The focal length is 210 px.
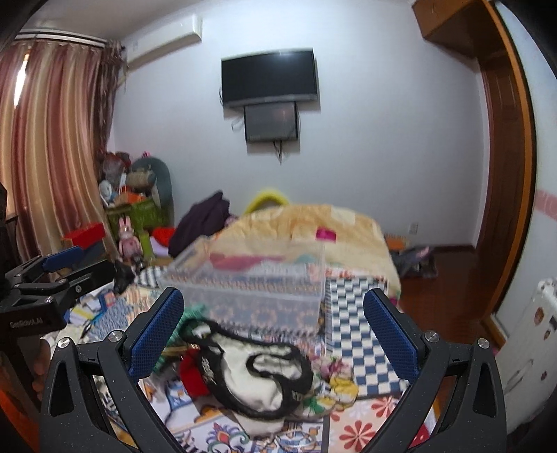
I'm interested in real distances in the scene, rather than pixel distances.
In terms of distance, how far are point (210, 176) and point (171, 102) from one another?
31.89 inches

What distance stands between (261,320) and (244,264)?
0.164m

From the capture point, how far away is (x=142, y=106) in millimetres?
1553

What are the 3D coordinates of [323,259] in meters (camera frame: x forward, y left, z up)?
(0.333, -0.081, -0.045)

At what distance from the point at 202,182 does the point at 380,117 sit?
155.4cm

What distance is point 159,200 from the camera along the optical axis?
5.413ft

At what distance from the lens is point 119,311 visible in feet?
1.083

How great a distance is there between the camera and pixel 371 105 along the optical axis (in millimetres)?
1315

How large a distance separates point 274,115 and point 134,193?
1.257 metres

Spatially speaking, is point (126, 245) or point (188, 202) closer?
point (126, 245)

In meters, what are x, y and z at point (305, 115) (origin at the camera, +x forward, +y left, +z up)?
(1.440, -0.247, 0.864)

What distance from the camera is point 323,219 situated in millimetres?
904

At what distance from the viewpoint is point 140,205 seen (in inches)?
58.77

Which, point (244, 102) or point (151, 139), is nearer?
point (244, 102)

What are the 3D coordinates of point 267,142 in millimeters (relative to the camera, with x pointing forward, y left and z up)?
(1561, 32, 683)

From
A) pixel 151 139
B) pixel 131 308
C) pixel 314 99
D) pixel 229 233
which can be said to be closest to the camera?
pixel 131 308

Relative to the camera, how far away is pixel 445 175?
4.535 feet

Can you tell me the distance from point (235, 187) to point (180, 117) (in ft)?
2.689

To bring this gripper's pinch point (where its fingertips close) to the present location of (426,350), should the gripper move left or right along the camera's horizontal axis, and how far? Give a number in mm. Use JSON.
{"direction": "right", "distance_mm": 59}

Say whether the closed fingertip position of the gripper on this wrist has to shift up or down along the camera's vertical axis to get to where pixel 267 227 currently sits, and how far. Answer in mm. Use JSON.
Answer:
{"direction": "up", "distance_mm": 52}

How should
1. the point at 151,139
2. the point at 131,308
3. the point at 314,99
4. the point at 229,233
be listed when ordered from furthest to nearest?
the point at 151,139
the point at 314,99
the point at 229,233
the point at 131,308

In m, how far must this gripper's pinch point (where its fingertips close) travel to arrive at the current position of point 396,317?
0.074

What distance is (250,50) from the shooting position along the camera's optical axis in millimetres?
1280

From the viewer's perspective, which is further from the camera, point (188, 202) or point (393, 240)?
point (188, 202)

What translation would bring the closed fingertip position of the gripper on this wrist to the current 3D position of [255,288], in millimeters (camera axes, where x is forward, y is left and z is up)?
(262, 32, -68)

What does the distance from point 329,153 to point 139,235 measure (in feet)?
4.614

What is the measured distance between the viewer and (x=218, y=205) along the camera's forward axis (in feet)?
3.652
